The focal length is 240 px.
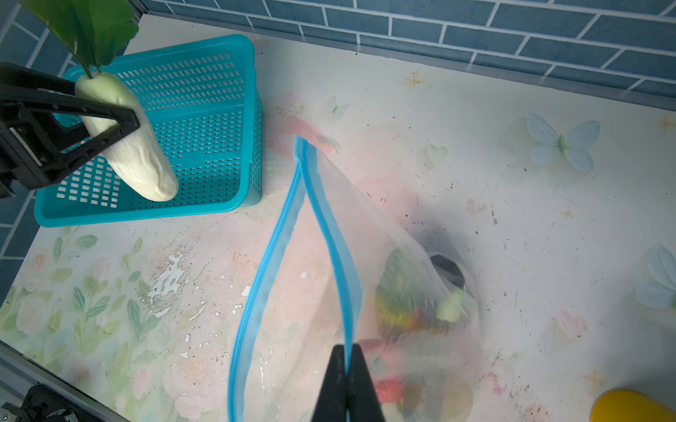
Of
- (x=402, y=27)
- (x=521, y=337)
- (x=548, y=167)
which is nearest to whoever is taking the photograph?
(x=521, y=337)

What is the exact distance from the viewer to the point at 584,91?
39.3 cm

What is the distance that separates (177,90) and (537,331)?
696 millimetres

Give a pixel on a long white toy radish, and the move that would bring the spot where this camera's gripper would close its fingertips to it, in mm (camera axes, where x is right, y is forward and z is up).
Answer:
(143, 168), offset (-216, 163, 104)

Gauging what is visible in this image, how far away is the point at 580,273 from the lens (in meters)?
0.342

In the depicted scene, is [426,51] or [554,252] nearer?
[554,252]

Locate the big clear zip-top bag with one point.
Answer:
[401,252]

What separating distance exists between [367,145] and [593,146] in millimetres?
350

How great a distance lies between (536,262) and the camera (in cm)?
35.2

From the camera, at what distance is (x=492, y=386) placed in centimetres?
33.1

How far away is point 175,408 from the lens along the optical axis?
38.5cm

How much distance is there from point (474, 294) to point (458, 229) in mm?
92

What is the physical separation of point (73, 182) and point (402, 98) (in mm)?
584

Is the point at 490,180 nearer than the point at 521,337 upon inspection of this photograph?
No

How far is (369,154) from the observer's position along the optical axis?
41.8 centimetres

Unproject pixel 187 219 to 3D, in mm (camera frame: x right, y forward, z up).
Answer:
(-290, 443, 2)

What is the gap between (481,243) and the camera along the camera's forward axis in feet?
1.204

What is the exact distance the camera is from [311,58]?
472mm

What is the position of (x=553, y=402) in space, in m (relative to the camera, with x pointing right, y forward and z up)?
(0.281, 0.318, -0.228)
